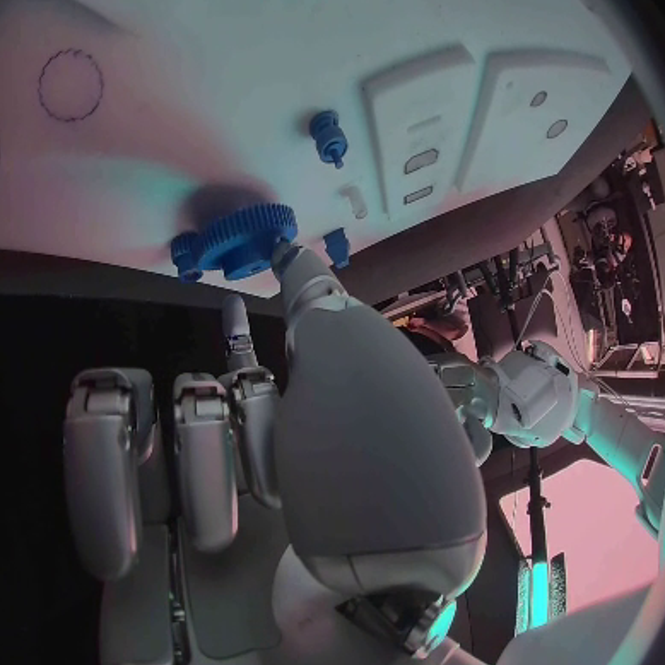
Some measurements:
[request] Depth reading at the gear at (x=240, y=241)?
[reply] 11.2 cm
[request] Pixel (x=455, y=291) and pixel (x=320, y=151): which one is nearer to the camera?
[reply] pixel (x=320, y=151)
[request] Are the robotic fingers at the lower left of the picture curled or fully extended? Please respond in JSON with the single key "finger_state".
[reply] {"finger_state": "curled"}
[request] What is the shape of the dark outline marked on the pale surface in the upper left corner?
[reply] A circle with a jagged edge
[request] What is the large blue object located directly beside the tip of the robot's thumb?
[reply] A toothed gear
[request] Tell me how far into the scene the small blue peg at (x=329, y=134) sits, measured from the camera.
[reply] 8.8 cm
